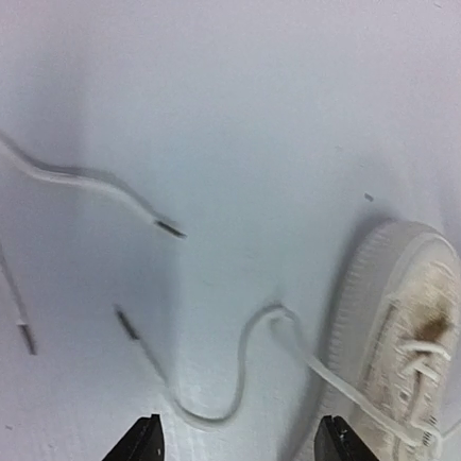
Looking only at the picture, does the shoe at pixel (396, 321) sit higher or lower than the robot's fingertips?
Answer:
Higher
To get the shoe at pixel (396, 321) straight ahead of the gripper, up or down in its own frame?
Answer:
Down
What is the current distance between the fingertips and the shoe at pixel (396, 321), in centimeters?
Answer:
About 15.0 centimeters
